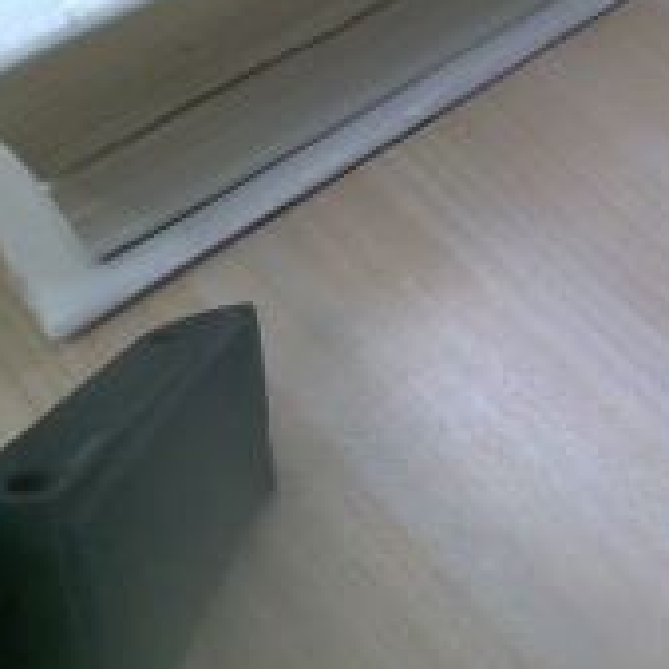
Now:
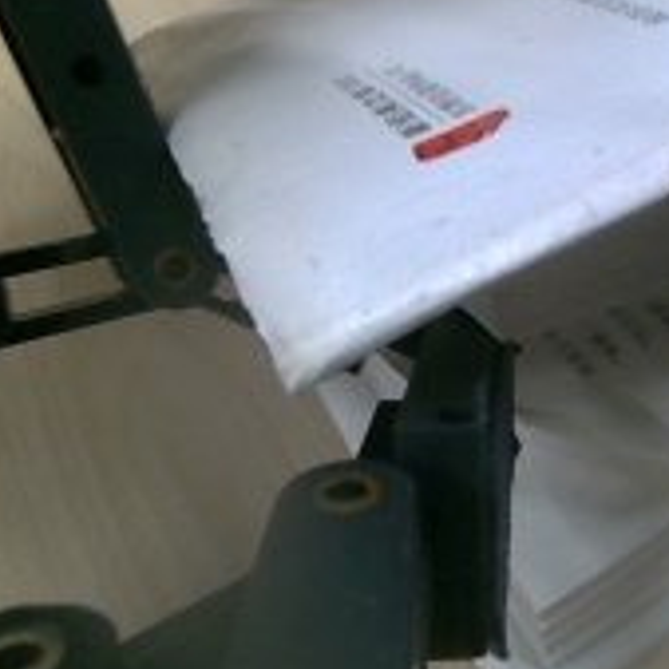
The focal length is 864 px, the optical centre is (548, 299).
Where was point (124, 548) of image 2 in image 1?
out of view
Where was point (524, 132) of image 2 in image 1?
moved
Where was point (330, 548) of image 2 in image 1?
on the gripper
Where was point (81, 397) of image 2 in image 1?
out of view
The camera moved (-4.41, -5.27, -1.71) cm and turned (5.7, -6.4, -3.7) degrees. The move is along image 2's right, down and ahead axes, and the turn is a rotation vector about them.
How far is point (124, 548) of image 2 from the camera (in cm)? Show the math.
In image 1: out of view, so can't triangulate
Depth by eye ≈ 15.3 cm
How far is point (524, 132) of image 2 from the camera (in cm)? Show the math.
In image 1: it moved, so can't triangulate
Depth by eye ≈ 7.7 cm
